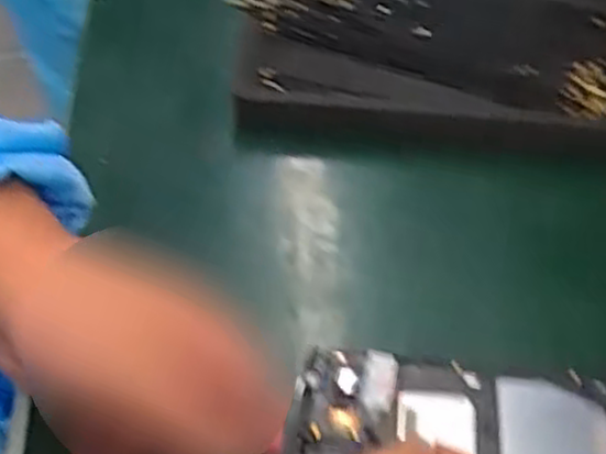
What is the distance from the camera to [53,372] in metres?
0.31

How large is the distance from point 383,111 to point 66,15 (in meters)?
0.58

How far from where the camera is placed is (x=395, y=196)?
0.41 m

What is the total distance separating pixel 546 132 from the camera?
44.7 centimetres

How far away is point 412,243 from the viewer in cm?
40.7

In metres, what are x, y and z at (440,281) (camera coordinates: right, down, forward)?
(0.065, 0.026, 0.403)

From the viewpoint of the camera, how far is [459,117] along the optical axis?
17.82 inches

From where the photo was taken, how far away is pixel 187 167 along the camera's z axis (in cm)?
44.5

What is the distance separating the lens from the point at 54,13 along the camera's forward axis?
937mm

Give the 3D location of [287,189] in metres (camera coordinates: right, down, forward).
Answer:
(-0.008, -0.019, 0.431)

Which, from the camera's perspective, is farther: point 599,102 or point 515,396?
point 599,102

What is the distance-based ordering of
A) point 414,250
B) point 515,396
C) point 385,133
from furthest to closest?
1. point 385,133
2. point 414,250
3. point 515,396

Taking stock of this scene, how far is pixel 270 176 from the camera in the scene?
0.44 meters

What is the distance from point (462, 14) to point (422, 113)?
0.08 metres

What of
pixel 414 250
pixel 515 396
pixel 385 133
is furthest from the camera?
pixel 385 133

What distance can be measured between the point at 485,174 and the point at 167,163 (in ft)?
0.54

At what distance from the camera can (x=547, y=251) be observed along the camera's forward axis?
0.42 meters

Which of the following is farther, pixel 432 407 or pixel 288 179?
pixel 288 179

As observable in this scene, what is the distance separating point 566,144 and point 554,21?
84 millimetres

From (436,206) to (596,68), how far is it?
0.434ft

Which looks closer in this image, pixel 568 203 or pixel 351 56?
pixel 568 203

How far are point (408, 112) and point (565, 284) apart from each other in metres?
0.12

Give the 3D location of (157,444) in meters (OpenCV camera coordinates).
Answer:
(-0.051, 0.077, 0.307)
